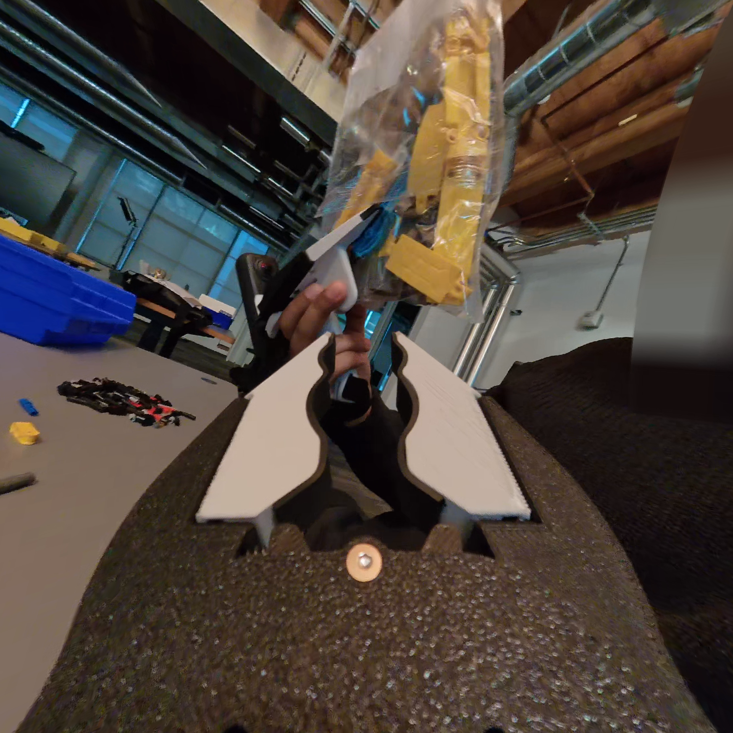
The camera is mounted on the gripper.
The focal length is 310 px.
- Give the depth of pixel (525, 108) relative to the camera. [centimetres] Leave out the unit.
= 180.7
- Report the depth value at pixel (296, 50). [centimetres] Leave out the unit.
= 224.6
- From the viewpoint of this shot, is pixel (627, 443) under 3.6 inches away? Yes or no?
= No
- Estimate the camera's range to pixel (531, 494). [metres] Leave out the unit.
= 0.067
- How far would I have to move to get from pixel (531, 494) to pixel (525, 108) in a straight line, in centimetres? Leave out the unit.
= 249.0
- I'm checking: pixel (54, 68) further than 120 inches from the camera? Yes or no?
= Yes
